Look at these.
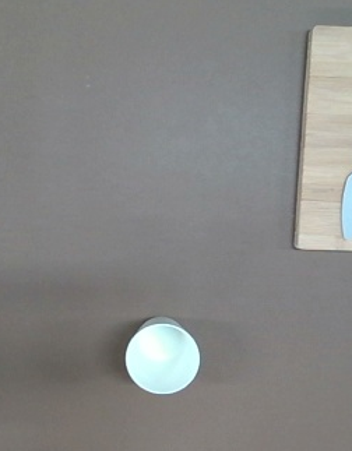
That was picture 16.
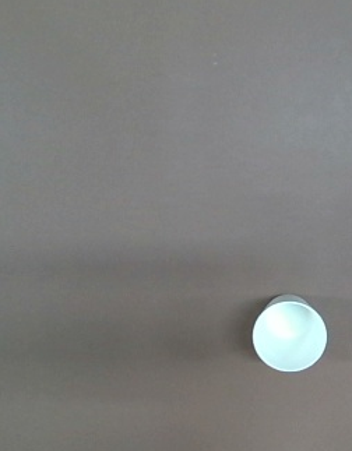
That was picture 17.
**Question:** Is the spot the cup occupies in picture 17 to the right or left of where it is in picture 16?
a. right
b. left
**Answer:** a

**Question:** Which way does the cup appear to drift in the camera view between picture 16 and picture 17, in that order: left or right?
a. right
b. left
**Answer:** a

